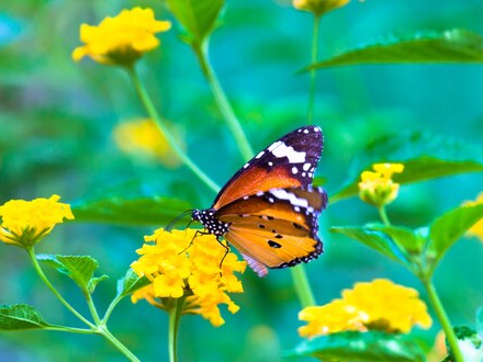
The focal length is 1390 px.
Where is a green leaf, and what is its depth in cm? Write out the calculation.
Location: (414, 51)
Edge pixels: (306, 68), (482, 44)
Size in pixels = sqrt((482 - 306)^2 + (68 - 44)^2) = 178 px
True size: about 5.4 cm
Depth = focal length * true size / size in pixels = 1390 * 5.4 / 178 = 42.2 cm
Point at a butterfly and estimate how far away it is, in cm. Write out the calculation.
Location: (272, 204)
Edge pixels: (244, 258), (313, 125)
Size in pixels = sqrt((313 - 244)^2 + (258 - 125)^2) = 150 px
True size: about 4.4 cm
Depth = focal length * true size / size in pixels = 1390 * 4.4 / 150 = 40.8 cm
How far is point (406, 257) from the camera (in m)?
0.350
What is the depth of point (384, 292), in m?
0.376
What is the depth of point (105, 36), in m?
0.454
